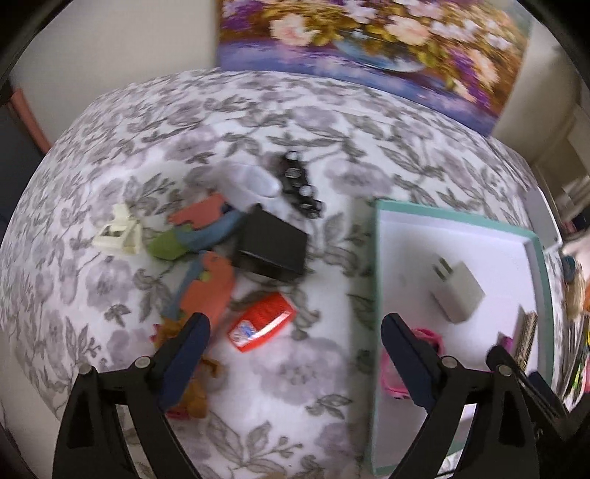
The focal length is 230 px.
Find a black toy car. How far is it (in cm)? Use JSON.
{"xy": [299, 193], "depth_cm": 18.6}
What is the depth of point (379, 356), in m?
0.142
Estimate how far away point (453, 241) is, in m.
0.203
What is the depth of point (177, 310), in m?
0.155
